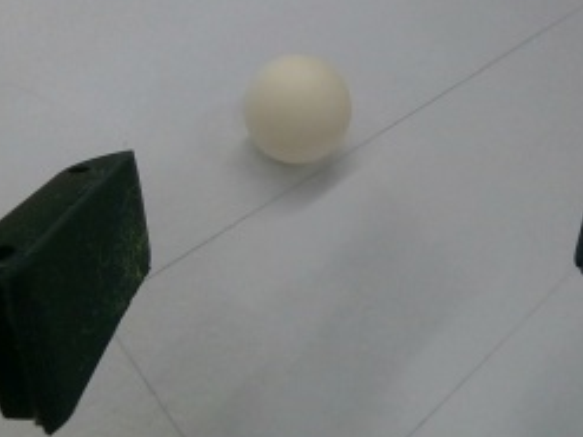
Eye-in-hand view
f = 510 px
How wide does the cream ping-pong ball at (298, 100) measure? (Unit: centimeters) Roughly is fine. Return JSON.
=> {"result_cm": 4}
